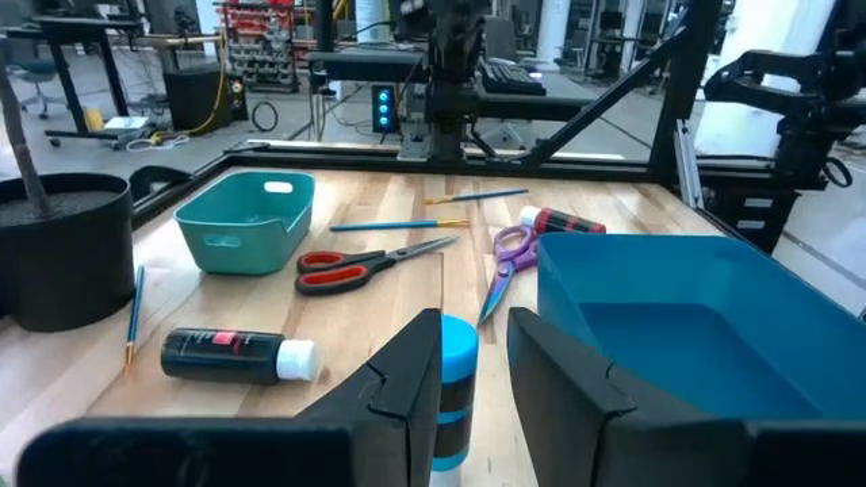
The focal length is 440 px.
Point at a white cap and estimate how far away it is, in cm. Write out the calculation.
Pixel: (295, 353)
Opposite edges: (297, 340), (297, 379)
Size in pixels = 379 - 340 = 39 px
Physical size ≈ 2.6 cm
Distance from the camera = focal length × physical size / size in pixels = 440 × 2.6 / 39 = 29.3 cm
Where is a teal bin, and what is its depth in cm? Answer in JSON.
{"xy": [253, 238], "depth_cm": 39.9}
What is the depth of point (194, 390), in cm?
29.4
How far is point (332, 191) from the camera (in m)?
0.642
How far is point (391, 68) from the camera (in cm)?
111.8
